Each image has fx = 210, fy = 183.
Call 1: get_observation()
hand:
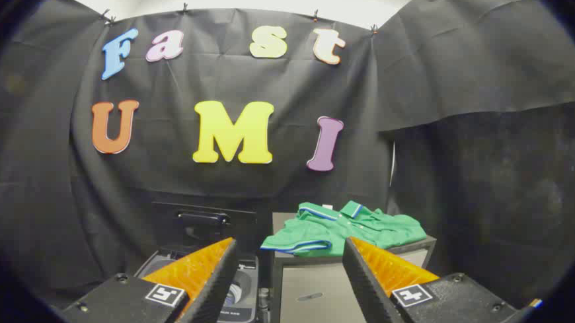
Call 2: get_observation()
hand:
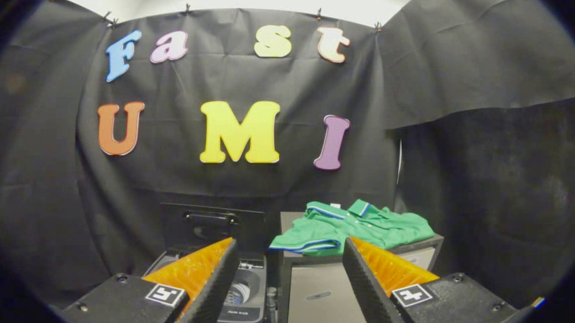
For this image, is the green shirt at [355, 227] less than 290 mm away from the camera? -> no
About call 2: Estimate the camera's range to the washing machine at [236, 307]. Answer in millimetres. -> 473 mm
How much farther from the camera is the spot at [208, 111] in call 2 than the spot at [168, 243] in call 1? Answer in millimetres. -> 296 mm
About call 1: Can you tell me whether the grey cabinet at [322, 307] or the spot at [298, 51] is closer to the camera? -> the grey cabinet at [322, 307]
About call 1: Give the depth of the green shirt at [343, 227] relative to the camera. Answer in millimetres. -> 519 mm
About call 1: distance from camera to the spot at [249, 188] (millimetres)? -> 967 mm
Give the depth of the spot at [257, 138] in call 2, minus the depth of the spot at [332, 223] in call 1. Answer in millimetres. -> 412 mm
